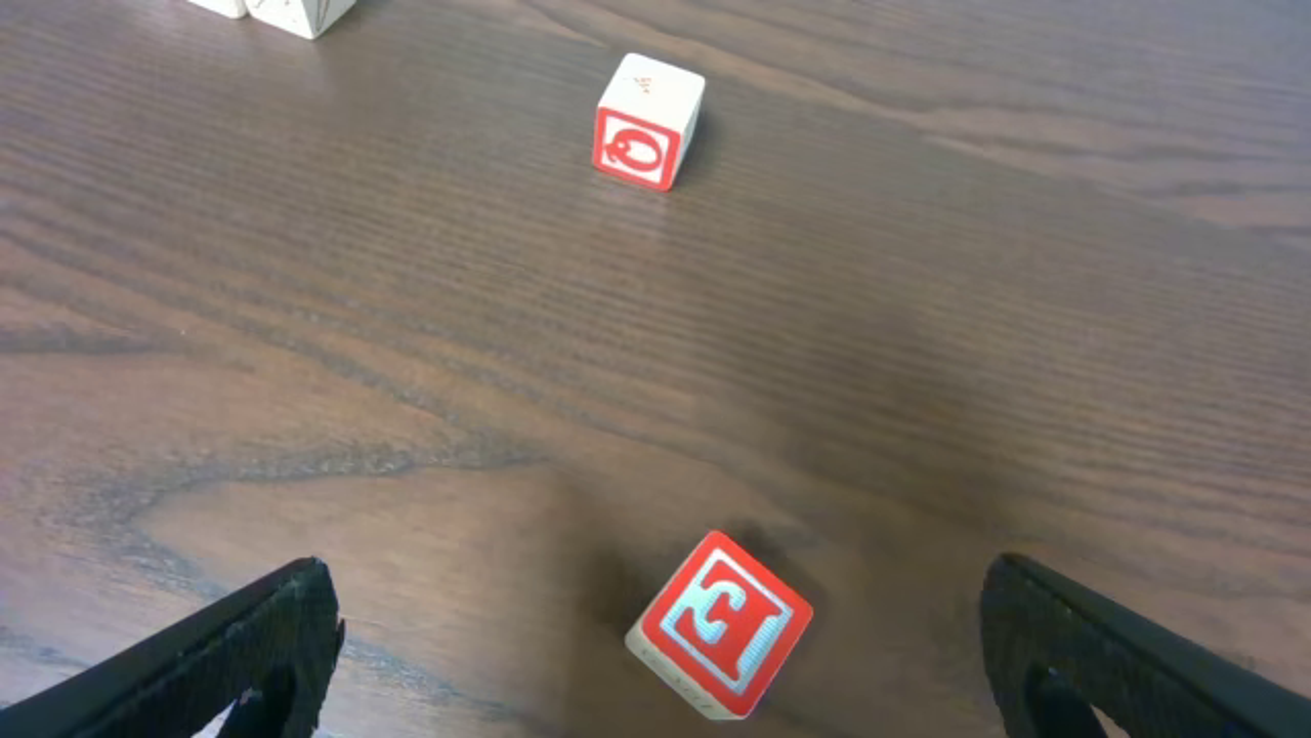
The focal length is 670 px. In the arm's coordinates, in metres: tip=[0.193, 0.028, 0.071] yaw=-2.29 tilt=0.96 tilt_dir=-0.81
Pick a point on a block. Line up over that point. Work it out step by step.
Block: pixel (726, 618)
Spot straight below the gripper: (606, 669)
Error right in the picture: about 0.025 m
Error up in the picture: about 0.008 m
Picture right, in the arm's axes = (cos(yaw), sin(yaw)) = (cos(-2.29), sin(-2.29)) = (-0.659, -0.752)
Picture up, in the arm's axes = (-sin(yaw), cos(yaw)) = (0.752, -0.659)
Move = error right * picture right + error up * picture up = 0.025 * (-0.659, -0.752) + 0.008 * (0.752, -0.659) = (-0.010, -0.024) m
Goal = tip + move = (0.193, 0.028) + (-0.010, -0.024) = (0.183, 0.004) m
Distance to move = sqrt((-0.010)^2 + (-0.024)^2) = 0.026 m
Lined up to begin with (within 0.02 m)? 0.026 >= 0.02, so no
